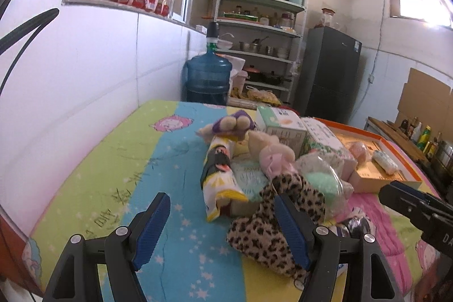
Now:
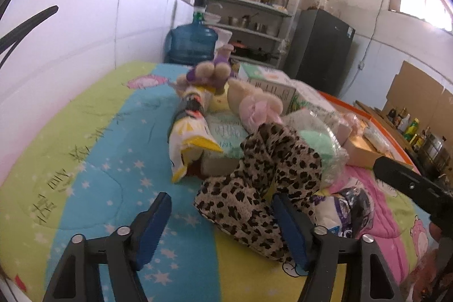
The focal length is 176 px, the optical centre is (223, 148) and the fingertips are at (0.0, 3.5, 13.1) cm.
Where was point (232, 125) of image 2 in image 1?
[253, 171]
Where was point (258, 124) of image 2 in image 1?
[273, 174]
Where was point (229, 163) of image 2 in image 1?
[252, 206]
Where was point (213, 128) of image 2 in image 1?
[239, 176]
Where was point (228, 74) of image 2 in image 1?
[248, 125]
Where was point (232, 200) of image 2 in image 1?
[255, 234]
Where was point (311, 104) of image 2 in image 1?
[321, 145]
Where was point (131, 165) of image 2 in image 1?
[172, 207]
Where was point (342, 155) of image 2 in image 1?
[346, 189]
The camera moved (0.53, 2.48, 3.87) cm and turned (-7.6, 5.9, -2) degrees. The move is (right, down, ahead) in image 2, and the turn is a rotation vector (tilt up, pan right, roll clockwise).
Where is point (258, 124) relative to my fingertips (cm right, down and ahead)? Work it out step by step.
Match in image 1: (273, 174)
Lens distortion: small
With the camera's turn undone = (273, 174) rotated by (7.6, -5.9, 2) degrees = (253, 151)
Shift in y = 151 - 124 = 27 px
Pixels from centre = 151 - 148 = 3 px
Depth = (focal length * move down - pixels from centre * move ahead) / shift = (176 * 2.48 - 3 * 3.87) / 27 = (436.48 - 11.61) / 27 = 424.87 / 27 = 15.7 cm
Right of the camera = (x - centre x) * depth / focal length = (258 - 223) * 15.7 / 176 = 3.1 cm
Down from the camera = (y - centre y) * depth / focal length = (124 - 148) * 15.7 / 176 = -2.1 cm
Offset = (right, down, depth) - fingertips = (3.1, -2.1, 15.7) - (0.0, 3.5, 13.1) = (3.1, -5.6, 2.6) cm
Between the fingers? no
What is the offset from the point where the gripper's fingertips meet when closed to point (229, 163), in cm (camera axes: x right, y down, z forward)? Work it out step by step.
Match in image 1: (252, 206)
Lens distortion: too large to triangulate
Depth by eye: about 14.6 cm
Right of the camera = (x - centre x) * depth / focal length = (229 - 223) * 14.6 / 176 = 0.5 cm
Down from the camera = (y - centre y) * depth / focal length = (163 - 148) * 14.6 / 176 = 1.2 cm
Offset = (right, down, depth) - fingertips = (0.5, 1.2, 14.6) - (0.0, 3.5, 13.1) = (0.5, -2.3, 1.5) cm
Between the fingers? no
